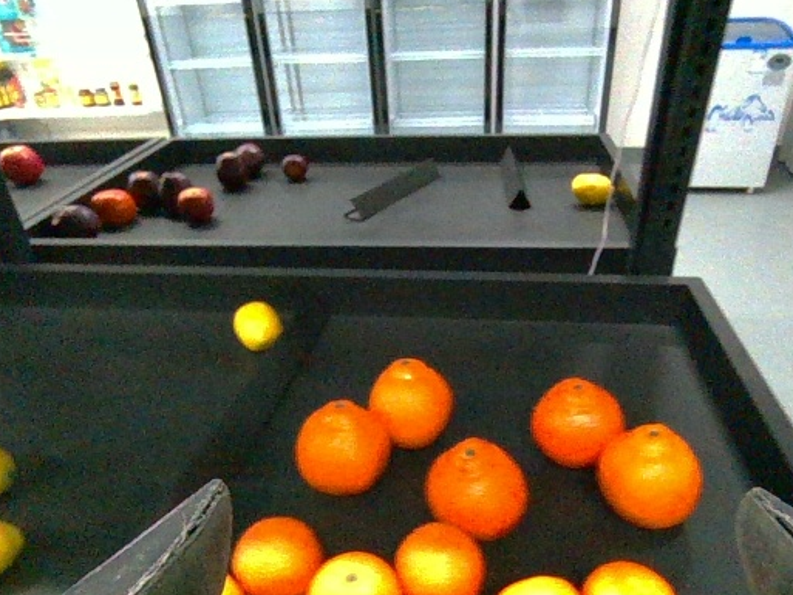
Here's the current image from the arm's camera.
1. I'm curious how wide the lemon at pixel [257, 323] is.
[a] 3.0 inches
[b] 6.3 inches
[a] 3.0 inches
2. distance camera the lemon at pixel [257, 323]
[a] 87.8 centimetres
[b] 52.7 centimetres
[a] 87.8 centimetres
